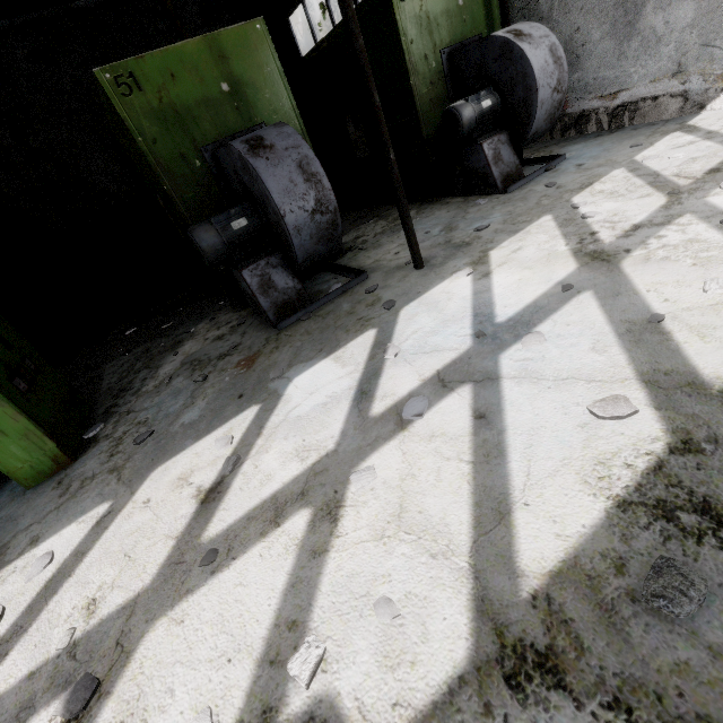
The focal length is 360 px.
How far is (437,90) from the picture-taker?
18.9ft

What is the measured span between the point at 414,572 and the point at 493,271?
2.93 metres

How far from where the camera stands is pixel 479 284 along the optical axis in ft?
11.5

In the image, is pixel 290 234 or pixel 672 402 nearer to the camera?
pixel 672 402

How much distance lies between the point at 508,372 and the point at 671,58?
20.8ft

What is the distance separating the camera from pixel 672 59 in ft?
17.1

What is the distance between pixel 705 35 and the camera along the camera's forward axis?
4.86m

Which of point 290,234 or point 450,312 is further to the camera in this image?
point 290,234

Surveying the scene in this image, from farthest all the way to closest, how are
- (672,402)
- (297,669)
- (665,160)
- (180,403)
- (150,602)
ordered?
(665,160) → (180,403) → (150,602) → (672,402) → (297,669)

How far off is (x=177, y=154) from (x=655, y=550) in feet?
18.1

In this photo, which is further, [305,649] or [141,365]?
[141,365]

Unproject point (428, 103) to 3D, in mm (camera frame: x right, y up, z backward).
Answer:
(1069, 4106, -5750)

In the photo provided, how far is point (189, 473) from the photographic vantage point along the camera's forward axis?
274 centimetres

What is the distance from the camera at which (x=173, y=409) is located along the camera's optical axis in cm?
367

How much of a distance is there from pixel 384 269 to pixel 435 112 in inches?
125

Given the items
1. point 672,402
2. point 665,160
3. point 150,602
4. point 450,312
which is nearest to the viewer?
point 672,402

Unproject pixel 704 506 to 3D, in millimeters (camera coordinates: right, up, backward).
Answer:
(1360, -576, -1434)

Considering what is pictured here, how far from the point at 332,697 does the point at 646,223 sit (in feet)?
13.9

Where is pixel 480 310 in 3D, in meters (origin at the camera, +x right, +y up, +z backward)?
(1.04, 0.45, -3.14)

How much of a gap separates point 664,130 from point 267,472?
7056 mm

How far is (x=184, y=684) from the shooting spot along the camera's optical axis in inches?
62.2

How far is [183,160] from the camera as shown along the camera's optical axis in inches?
173

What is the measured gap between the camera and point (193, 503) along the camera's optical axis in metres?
2.47
